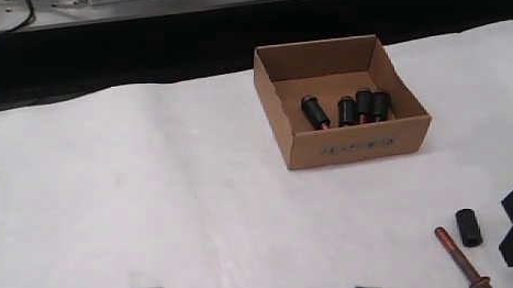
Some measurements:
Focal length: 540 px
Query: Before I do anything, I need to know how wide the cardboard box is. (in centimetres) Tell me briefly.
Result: Around 16.0 centimetres across.
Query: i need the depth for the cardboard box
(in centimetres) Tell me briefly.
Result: Around 67.2 centimetres.
